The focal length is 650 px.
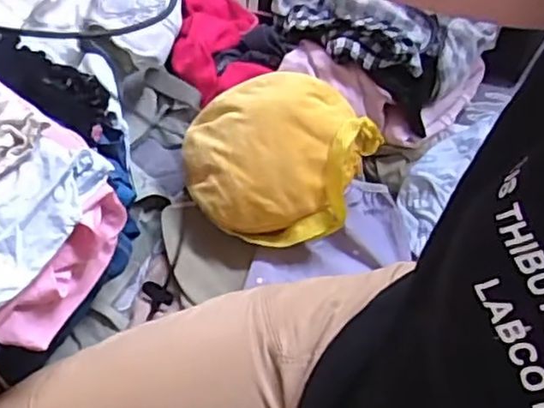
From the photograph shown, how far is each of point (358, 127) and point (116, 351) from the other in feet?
1.019

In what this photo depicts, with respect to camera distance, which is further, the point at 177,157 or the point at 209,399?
the point at 177,157

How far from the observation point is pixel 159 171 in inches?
30.11

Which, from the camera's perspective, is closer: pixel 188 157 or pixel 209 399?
pixel 209 399

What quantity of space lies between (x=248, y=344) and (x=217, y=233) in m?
0.176

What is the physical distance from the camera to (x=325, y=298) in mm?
554

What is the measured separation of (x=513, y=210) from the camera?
0.867 feet

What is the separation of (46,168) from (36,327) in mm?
138

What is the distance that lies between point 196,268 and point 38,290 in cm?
19.0

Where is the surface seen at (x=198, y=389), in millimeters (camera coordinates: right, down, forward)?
(-62, 156, 546)

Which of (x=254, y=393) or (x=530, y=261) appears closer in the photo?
(x=530, y=261)

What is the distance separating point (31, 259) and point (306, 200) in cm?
26.8

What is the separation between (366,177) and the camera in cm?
75.5

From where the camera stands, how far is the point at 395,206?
74.0 cm

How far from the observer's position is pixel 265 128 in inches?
25.63

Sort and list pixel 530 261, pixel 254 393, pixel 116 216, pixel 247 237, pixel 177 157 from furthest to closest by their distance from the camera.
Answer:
pixel 177 157
pixel 247 237
pixel 116 216
pixel 254 393
pixel 530 261

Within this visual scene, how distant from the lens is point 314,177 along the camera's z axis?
0.654 m

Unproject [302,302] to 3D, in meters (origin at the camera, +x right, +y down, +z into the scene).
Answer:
(0.026, 0.083, 0.557)

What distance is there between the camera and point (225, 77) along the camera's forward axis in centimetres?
76.8

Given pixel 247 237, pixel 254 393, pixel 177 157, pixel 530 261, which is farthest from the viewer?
pixel 177 157

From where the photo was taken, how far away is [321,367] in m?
0.493

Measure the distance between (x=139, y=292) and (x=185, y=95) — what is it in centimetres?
24.3

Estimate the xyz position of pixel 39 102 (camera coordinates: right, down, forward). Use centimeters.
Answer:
(-24.1, -10.5, 66.9)
